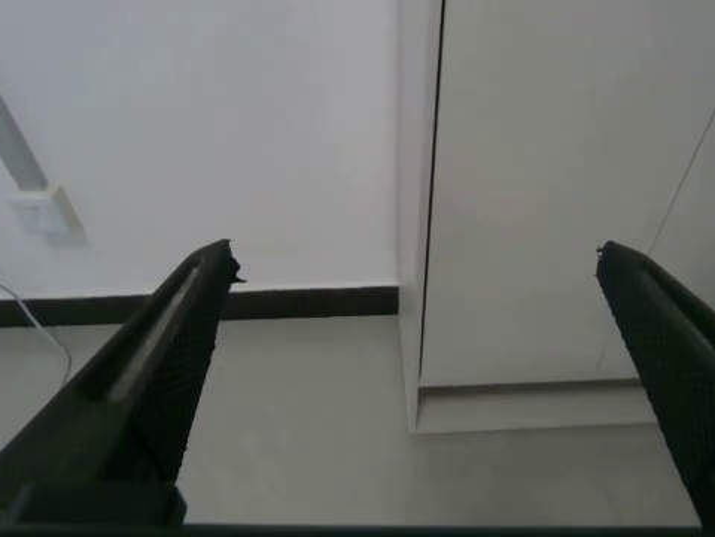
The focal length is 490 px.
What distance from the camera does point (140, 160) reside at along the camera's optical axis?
2.083ft

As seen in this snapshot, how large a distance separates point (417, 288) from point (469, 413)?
0.285 metres

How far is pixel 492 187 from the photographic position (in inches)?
15.52

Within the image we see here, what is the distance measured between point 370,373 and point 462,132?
18.18 inches

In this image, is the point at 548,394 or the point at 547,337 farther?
the point at 548,394

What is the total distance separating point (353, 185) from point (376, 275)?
16.2 centimetres

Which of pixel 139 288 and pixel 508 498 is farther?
pixel 139 288

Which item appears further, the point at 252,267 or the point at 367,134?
the point at 252,267

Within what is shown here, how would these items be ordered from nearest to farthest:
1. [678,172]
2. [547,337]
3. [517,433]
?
1. [678,172]
2. [547,337]
3. [517,433]

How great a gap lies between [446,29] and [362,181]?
1.134 feet

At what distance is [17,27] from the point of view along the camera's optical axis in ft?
1.763

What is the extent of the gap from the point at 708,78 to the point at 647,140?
5.6cm

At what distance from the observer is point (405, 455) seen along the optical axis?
0.649 m

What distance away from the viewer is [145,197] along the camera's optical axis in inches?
26.34

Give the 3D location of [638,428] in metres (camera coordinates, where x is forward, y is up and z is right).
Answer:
(0.672, -0.229, 0.399)

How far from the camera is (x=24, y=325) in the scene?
31.58 inches

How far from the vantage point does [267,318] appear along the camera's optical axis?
0.805 meters

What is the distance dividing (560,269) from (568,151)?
4.89 inches

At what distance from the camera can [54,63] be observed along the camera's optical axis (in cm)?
56.0

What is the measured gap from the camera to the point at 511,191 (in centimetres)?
39.8

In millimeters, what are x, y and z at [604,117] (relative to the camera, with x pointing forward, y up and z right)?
(358, 113, 184)

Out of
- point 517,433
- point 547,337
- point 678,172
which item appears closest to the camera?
point 678,172

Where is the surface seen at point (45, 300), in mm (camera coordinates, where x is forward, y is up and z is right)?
(770, -50, -484)
